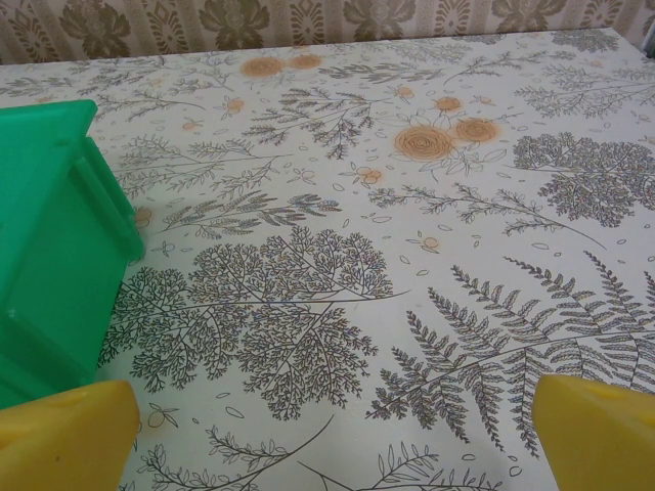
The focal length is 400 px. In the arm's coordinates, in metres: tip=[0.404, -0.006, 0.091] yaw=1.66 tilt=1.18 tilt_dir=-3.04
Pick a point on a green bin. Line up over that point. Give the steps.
Green bin: pixel (69, 237)
Where the gripper would land: (345, 476)
Gap right in the picture: about -0.108 m
Gap up in the picture: about 0.077 m
Picture right, in the arm's axes = (cos(yaw), sin(yaw)) = (cos(1.66), sin(1.66)) = (-0.089, 0.996)
Picture up, in the arm's axes = (-sin(yaw), cos(yaw)) = (-0.996, -0.089)
Move = gap right * picture right + gap up * picture up = -0.108 * (-0.089, 0.996) + 0.077 * (-0.996, -0.089) = (-0.067, -0.114) m
Target = tip + move = (0.404, -0.006) + (-0.067, -0.114) = (0.337, -0.120) m
Length of the move = sqrt((-0.067)^2 + (-0.114)^2) = 0.132 m
Lined up before moving (within 0.02 m)? 0.132 >= 0.02, so no
